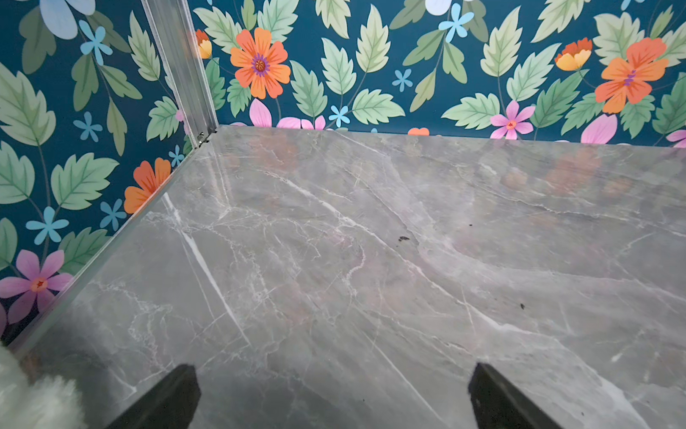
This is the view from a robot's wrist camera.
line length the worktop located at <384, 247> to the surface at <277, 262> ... 9.6 cm.
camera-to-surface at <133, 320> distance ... 20.6 cm.
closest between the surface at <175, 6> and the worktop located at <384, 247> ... The worktop located at <384, 247>.
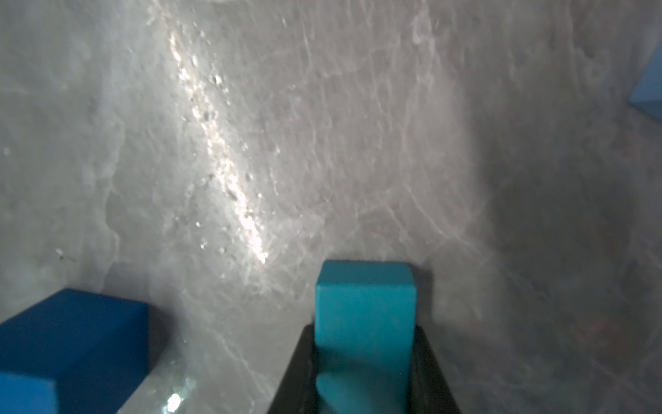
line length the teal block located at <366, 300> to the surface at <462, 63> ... 6.5 cm.
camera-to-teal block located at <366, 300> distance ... 7.6 cm.
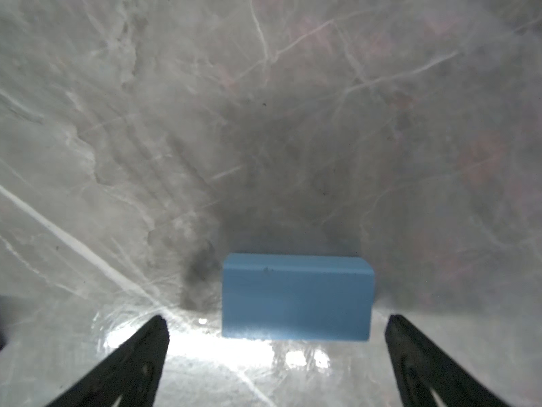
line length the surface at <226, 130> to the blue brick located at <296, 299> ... 7.2 cm.
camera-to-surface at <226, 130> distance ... 9.9 cm.
